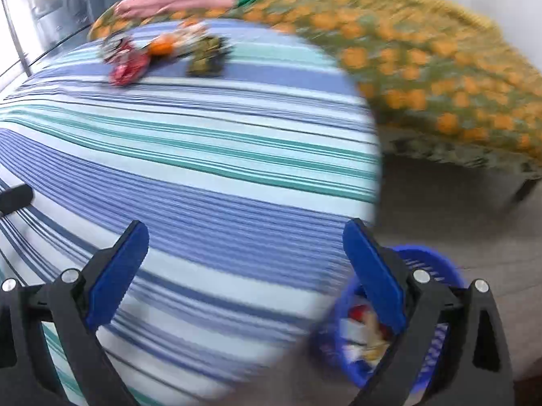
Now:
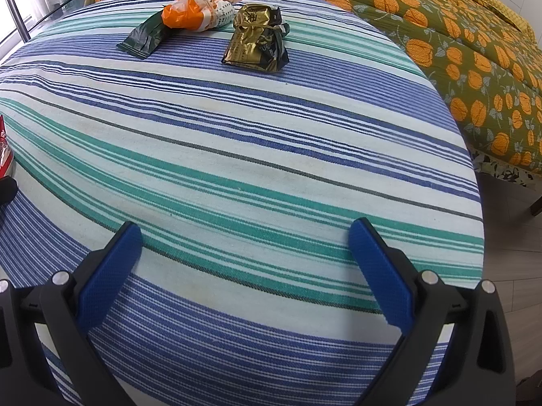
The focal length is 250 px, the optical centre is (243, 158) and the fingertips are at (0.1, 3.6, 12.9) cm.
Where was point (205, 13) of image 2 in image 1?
[177, 44]
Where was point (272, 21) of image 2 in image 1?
[219, 46]
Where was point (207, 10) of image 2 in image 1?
[179, 42]
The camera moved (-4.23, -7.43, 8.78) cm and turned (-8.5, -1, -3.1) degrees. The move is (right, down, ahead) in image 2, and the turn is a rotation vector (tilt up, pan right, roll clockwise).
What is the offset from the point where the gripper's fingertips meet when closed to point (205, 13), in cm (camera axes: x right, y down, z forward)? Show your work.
Same point in image 1: (177, 44)
Lens distortion: too large to triangulate
Depth by eye ≈ 19.9 cm
Right of the camera ≈ -3.5 cm
Down from the camera ≈ -13.3 cm
From the fingertips = (right, down, depth) − fingertips = (-3.5, -13.3, 19.9) − (0.1, 3.6, 12.9) = (-3.6, -16.9, 7.0) cm
Would the fingertips close on that exact spot? no
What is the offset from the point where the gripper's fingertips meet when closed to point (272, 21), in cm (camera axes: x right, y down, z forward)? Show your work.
Same point in image 1: (219, 46)
Lens distortion: too large to triangulate
Depth by eye ≈ 18.5 cm
Right of the camera ≈ 2.4 cm
Down from the camera ≈ -11.4 cm
From the fingertips = (right, down, depth) − fingertips = (2.4, -11.4, 18.5) − (0.1, 3.6, 12.9) = (2.3, -15.0, 5.6) cm
Would the fingertips close on that exact spot? no
